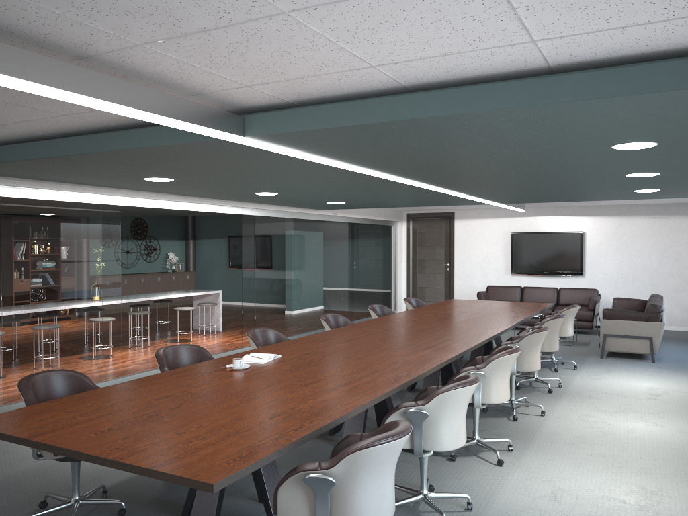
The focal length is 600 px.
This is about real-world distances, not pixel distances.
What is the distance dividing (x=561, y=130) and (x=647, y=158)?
1351 mm

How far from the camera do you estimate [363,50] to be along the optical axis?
2242 mm

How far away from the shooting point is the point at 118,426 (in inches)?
97.8

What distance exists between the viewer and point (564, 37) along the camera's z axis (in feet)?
6.85

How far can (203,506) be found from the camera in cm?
286

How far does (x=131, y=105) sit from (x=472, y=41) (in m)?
1.39

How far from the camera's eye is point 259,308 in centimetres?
830

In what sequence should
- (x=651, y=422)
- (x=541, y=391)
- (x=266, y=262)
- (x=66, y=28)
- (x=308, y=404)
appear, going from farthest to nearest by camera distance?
(x=266, y=262) > (x=541, y=391) > (x=651, y=422) > (x=308, y=404) > (x=66, y=28)

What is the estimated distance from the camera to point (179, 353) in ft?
13.7

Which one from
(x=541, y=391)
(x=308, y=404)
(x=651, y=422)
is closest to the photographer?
(x=308, y=404)

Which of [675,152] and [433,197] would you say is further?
[433,197]

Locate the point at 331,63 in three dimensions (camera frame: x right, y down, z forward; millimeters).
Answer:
(-50, -783, 2398)

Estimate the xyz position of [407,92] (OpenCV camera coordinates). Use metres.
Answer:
(0.30, -0.79, 2.85)

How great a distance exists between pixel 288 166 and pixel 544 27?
8.42 ft

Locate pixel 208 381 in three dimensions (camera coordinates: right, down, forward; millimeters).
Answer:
(-752, 685, 3308)

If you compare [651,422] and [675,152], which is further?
[651,422]

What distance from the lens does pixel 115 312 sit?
6.14m

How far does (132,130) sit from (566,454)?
3578mm

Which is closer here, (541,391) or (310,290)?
(541,391)

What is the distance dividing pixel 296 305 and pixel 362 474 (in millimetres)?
7019

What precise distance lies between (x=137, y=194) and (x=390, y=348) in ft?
11.2

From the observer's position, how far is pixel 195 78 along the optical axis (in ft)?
8.60

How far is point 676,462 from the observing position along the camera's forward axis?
401cm
